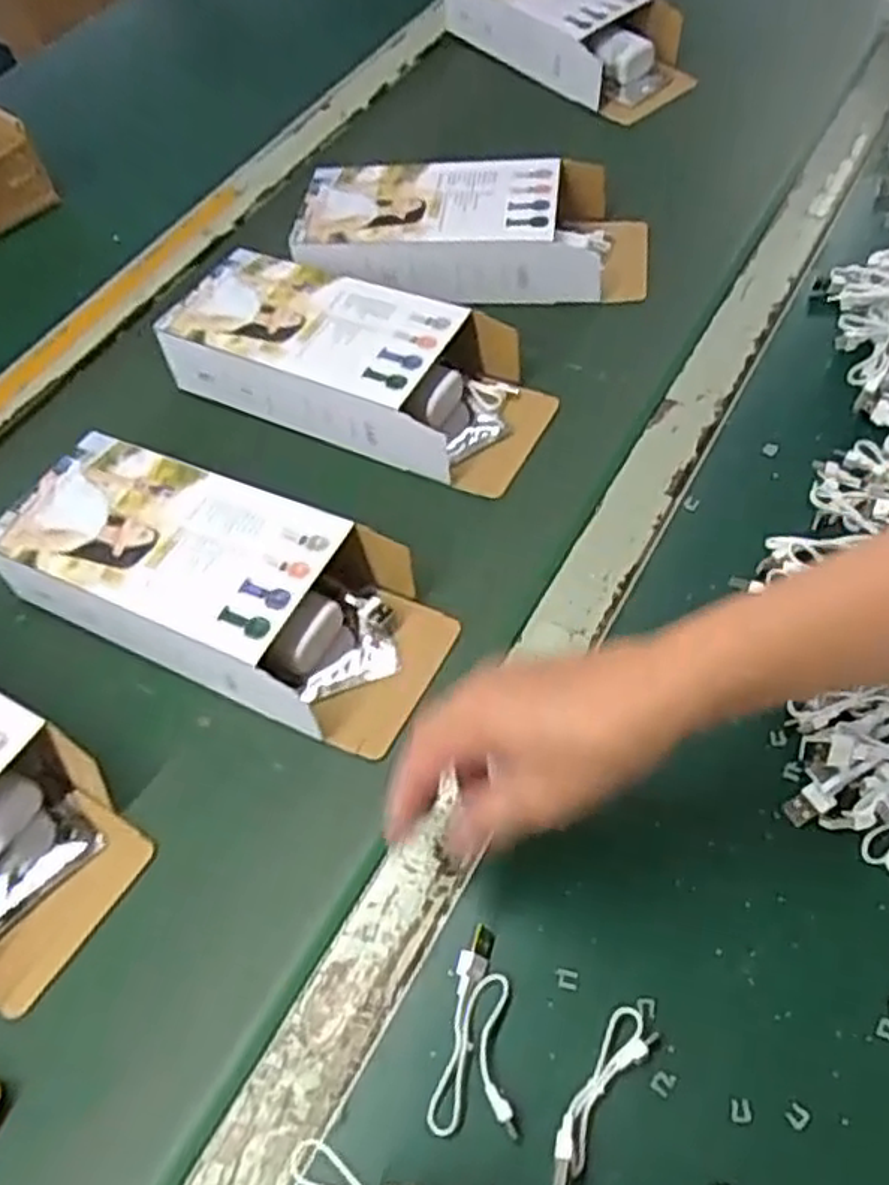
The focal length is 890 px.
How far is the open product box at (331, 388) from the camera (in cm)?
59.5
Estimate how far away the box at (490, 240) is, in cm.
66.9
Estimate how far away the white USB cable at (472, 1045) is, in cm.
37.9
